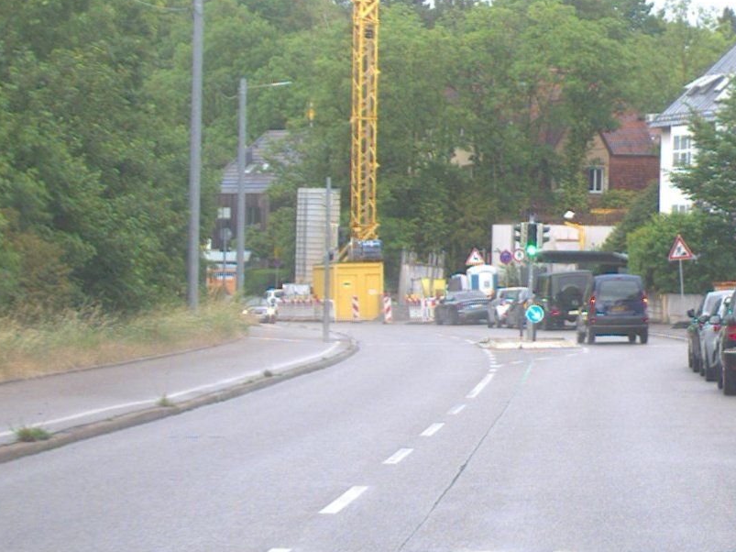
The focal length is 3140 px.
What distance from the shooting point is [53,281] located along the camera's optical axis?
5850 cm

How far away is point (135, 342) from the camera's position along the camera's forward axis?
187ft

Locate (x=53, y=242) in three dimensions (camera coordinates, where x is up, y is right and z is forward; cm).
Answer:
(62, -582, 5834)

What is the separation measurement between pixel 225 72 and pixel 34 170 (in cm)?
2564

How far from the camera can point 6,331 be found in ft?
171

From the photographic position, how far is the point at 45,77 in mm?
72158

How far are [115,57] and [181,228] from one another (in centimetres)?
833

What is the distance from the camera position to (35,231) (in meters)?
58.5

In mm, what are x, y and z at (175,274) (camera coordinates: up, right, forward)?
(34, -4401, 71818)

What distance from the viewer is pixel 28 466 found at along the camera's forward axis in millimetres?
27851

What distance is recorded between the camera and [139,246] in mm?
63060

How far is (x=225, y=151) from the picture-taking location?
260 feet

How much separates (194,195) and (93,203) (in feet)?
56.4

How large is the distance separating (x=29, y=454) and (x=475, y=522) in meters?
8.29

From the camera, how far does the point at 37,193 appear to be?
60.3m

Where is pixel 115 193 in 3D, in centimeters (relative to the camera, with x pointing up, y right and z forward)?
(166, -508, 6347)
